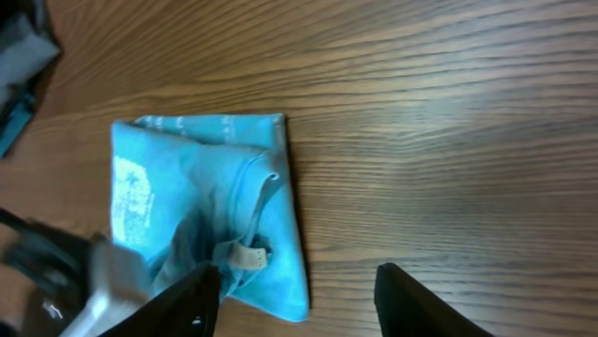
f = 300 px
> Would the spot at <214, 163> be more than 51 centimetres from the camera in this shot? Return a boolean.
False
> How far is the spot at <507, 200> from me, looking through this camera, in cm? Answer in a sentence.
The depth of the spot at <507, 200> is 19.4 centimetres.
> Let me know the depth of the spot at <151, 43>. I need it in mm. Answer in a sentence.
Seen from the camera, the spot at <151, 43> lies at a depth of 328 millimetres.
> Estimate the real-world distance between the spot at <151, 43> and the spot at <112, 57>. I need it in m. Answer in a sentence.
Measured point to point, the spot at <151, 43> and the spot at <112, 57> are 0.074 metres apart.
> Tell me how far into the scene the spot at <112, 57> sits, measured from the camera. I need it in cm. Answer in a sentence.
The camera sees the spot at <112, 57> at a depth of 36.3 centimetres.
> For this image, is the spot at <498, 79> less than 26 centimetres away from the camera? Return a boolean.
True
